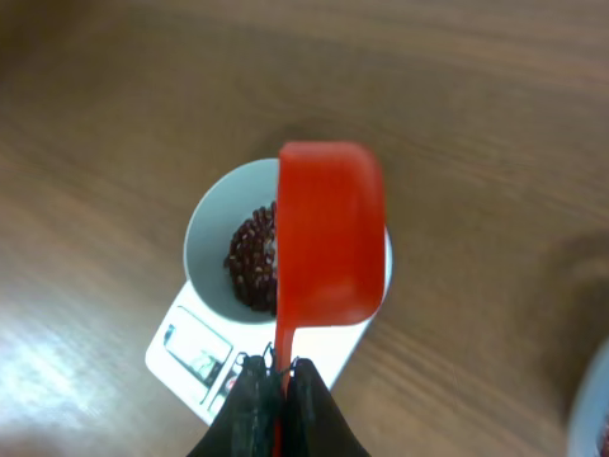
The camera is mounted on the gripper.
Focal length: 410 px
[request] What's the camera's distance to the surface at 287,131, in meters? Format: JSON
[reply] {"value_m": 0.412}
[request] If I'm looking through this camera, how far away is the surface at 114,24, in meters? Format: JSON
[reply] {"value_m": 0.567}
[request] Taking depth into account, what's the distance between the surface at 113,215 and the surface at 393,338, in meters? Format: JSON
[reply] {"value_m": 0.324}
